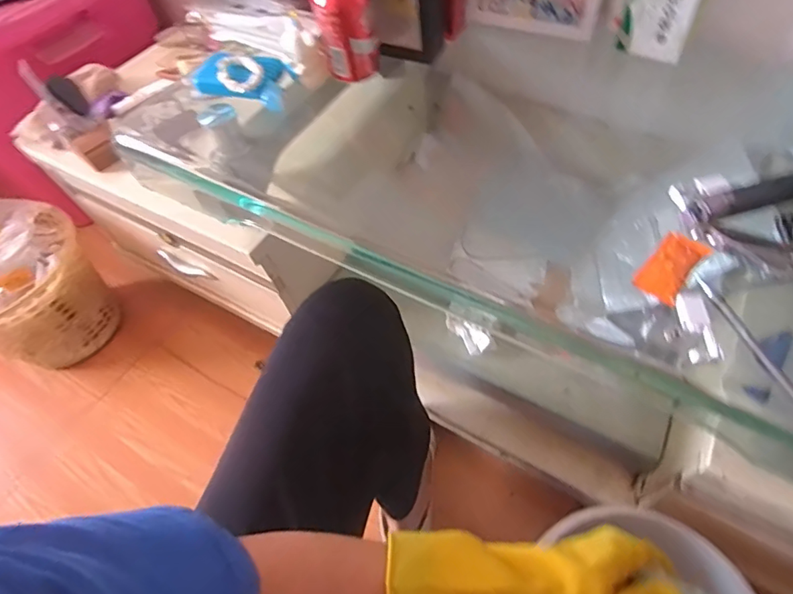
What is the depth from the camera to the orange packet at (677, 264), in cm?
44.1
